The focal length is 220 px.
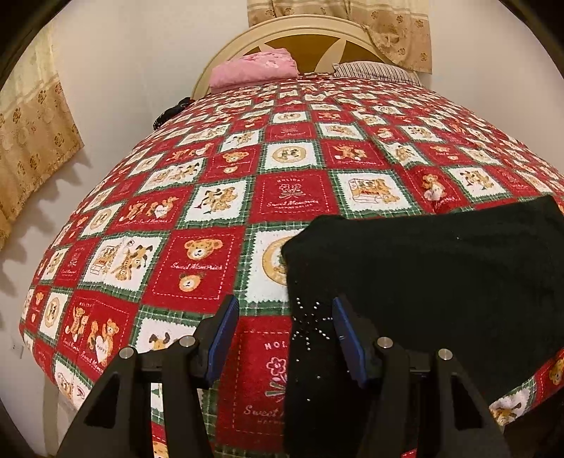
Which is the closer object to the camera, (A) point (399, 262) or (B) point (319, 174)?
(A) point (399, 262)

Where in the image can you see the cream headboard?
(300, 35)

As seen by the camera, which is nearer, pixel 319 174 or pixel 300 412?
pixel 300 412

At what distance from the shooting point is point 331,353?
0.114 m

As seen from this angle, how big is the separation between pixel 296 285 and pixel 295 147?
243 millimetres

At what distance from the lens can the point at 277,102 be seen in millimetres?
612

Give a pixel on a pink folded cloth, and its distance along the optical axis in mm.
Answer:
(254, 69), 1008 mm

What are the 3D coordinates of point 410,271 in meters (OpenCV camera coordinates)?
(0.091, 0.021, 0.138)

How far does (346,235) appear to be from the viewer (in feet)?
0.559

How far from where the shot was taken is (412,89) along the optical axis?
0.809 metres

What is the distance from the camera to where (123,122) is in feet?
3.899

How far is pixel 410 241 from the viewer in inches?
6.10

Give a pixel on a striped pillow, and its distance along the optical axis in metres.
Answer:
[374, 70], 1.001 metres

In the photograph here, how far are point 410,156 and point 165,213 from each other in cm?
35.9

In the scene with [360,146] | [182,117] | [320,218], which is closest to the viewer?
[320,218]

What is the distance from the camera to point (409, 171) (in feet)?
0.813

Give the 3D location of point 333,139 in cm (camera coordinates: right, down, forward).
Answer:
(8.1, -17.1, 32.4)

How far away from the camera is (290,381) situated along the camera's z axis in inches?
4.30

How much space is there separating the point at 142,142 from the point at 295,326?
33.31 inches

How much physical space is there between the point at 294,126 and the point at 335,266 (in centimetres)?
33.3
